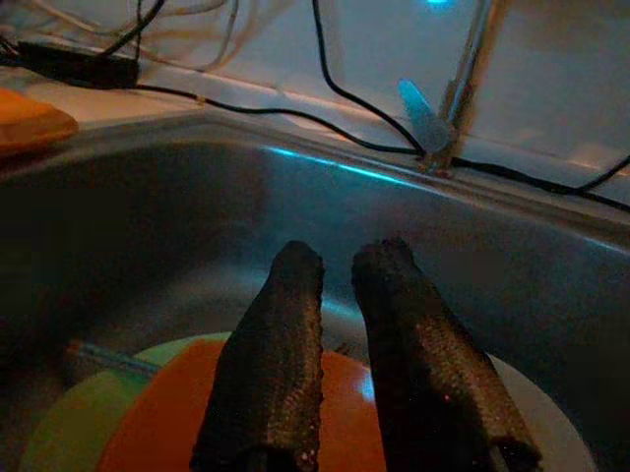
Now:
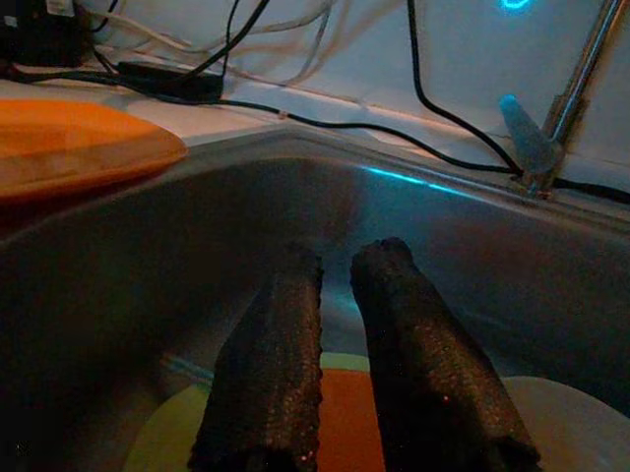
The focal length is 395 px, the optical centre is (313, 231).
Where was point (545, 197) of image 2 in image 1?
[445, 175]
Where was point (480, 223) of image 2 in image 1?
[387, 200]
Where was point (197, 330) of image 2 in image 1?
[112, 317]
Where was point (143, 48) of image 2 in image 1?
[48, 28]
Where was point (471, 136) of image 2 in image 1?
[378, 120]
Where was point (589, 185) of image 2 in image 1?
[482, 163]
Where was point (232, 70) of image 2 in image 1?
[148, 54]
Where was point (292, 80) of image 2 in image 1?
[210, 65]
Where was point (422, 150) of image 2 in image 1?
[338, 135]
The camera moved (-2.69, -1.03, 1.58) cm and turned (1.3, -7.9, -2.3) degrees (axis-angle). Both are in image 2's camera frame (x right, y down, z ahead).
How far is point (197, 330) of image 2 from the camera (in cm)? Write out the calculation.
In image 1: (112, 317)
Lens distortion: small
Corrected for the turn = (112, 317) rotated by (-1.3, 7.9, 2.3) degrees = (172, 315)
Disparity in x = 172 - 197 = -25 px
Pixels from centre = 172 - 313 = -141 px
Depth = (focal length × move right - pixels from centre × move ahead) / disparity = (395 × (-2.69) - (-141) × 1.58) / (-25) = (-1062.55 - (-222.78)) / (-25) = -839.77 / (-25) = 33.6 cm
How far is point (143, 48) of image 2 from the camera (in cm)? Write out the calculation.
In image 1: (48, 28)
Lens distortion: small
Corrected for the turn = (48, 28) rotated by (-1.3, 7.9, 2.3) degrees = (130, 45)
Disparity in x = 130 - 143 = -13 px
Pixels from centre = 130 - 313 = -183 px
Depth = (focal length × move right - pixels from centre × move ahead) / disparity = (395 × (-2.69) - (-183) × 1.58) / (-13) = (-1062.55 - (-289.14)) / (-13) = -773.41 / (-13) = 59.5 cm
